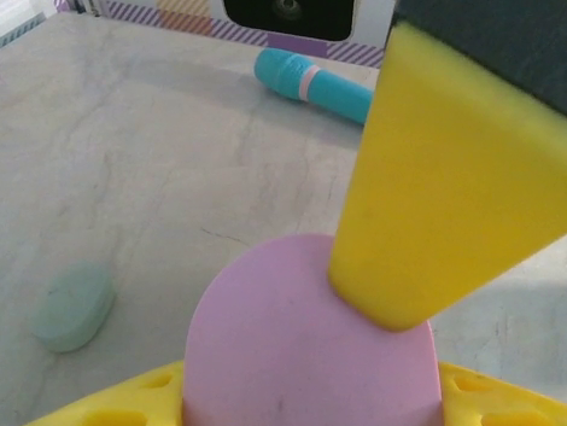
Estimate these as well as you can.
Compare point [559, 206] with point [17, 210]: which one is closer to the camera? Return JSON.
Answer: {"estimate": "point [559, 206]"}
In three-dimensional space, how far apart are point [155, 194] and point [162, 77]? (Unit: m) Return JSON.
Answer: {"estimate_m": 0.193}
Work out how far point [127, 213] is from the camera's viewpoint. (Unit: m) Return JSON.
Answer: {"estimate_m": 0.401}
Okay, point [526, 315] versus point [155, 194]: which one's closer to the camera? Return JSON.
Answer: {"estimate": "point [526, 315]"}
Could you work out the distance between point [357, 213] and point [17, 210]? (Unit: m) Return JSON.
Answer: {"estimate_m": 0.413}
Say which is nearer to the lens: point [357, 213] or point [162, 77]. Return JSON.
Answer: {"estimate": "point [357, 213]"}
What's the straight distance from point [526, 315] over to point [127, 213]? (Unit: m) Return JSON.
Answer: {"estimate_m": 0.318}
